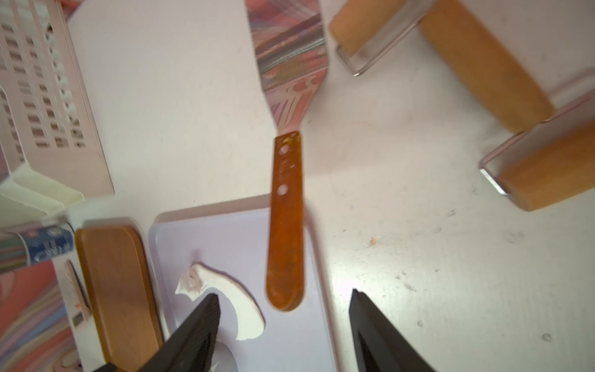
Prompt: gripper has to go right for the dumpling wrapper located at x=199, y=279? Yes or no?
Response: no

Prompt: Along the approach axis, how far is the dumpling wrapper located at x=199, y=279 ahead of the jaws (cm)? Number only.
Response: 15.0

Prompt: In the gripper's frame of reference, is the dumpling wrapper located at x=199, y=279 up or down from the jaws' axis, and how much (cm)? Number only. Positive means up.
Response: -16.0

